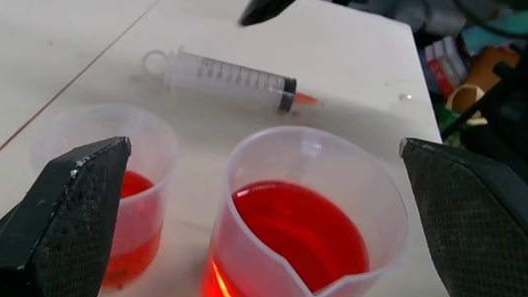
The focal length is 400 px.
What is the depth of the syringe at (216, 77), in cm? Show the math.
True size ≈ 17.4 cm
Edge pixels: (143, 63), (303, 94)
Apparent size = √((303 − 143)² + (94 − 63)²) = 163 px
Depth = focal length × true size / apparent size = 400 × 17.4 / 163 = 42.7 cm
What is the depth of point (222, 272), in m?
0.193
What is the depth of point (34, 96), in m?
0.350
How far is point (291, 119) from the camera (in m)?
0.400
